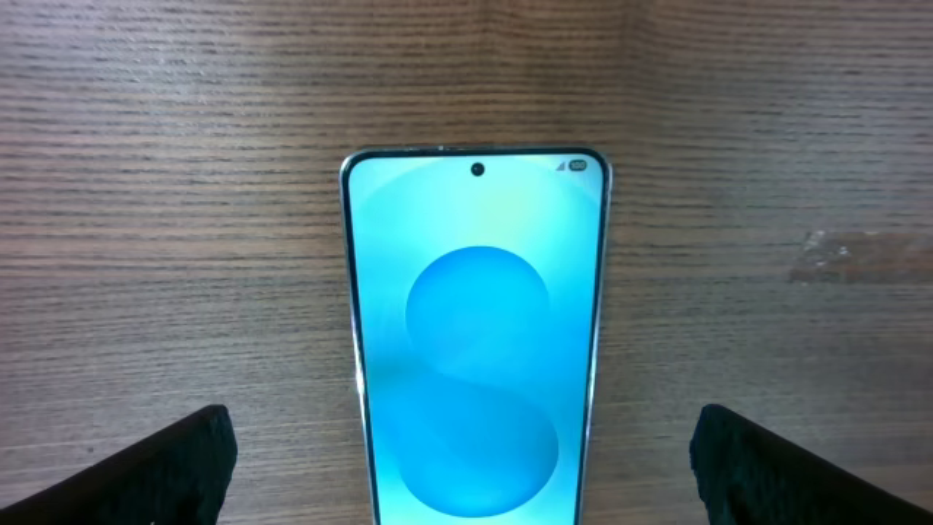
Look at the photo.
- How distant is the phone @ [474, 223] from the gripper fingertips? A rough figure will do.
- 6 cm
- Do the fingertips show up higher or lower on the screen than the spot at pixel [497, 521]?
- higher
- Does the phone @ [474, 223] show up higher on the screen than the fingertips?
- yes
